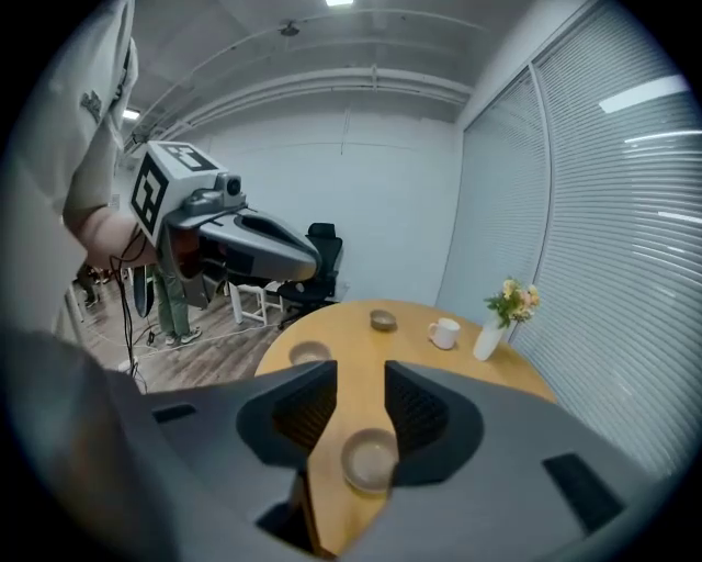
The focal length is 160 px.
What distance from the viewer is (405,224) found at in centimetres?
185.1

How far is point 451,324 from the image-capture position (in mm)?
570

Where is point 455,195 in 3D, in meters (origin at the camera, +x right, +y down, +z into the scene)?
(1.147, -0.982, 1.643)

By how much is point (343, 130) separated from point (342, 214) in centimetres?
111.6

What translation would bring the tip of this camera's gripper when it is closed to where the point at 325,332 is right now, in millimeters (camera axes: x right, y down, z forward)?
(-112, 142, 499)

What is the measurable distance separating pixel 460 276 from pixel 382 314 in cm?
110.9

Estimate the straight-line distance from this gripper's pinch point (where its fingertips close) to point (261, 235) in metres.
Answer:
0.126

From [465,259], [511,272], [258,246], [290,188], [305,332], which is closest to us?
[258,246]

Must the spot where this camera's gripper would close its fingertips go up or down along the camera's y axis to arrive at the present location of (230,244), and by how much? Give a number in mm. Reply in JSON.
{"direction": "up", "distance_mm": 82}

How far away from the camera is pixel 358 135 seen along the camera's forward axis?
1660 mm

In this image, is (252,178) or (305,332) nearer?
(305,332)

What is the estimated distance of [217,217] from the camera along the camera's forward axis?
0.125m

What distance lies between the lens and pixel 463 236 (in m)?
1.398

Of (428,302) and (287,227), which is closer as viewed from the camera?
(287,227)

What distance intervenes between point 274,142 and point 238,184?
2632 millimetres

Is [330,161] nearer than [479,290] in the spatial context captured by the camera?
No

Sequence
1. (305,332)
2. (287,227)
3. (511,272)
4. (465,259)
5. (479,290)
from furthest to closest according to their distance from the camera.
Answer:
(465,259), (479,290), (511,272), (305,332), (287,227)

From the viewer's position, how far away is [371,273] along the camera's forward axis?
208.7 centimetres

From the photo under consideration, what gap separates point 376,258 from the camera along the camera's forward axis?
2017mm

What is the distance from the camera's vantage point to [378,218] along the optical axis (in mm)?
1887

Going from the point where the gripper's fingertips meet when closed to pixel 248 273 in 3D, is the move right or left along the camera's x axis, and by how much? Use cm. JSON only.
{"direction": "left", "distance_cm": 8.9}

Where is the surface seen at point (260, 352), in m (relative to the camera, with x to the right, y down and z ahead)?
(-0.885, 0.666, 1.331)

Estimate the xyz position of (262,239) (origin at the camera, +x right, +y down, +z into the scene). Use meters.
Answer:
(-0.082, -0.035, 0.131)

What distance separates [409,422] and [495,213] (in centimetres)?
141.0

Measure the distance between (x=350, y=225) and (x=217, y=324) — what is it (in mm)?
1968

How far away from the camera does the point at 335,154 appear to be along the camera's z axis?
5.757 feet

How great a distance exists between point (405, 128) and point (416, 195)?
887mm
